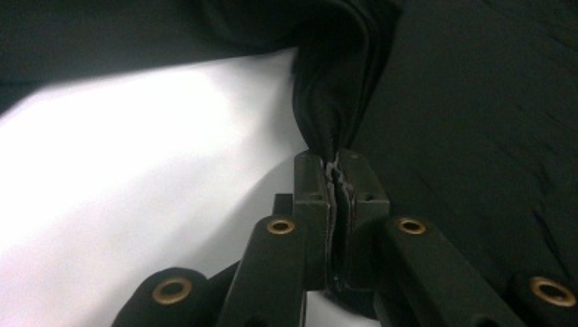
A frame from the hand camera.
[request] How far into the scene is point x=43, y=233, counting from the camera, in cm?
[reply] 10
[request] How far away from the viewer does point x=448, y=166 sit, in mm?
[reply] 147
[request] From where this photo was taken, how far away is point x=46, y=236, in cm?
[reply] 10
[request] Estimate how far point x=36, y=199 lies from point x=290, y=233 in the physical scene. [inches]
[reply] 3
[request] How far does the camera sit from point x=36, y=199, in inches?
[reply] 4
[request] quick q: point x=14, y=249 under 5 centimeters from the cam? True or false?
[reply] False.
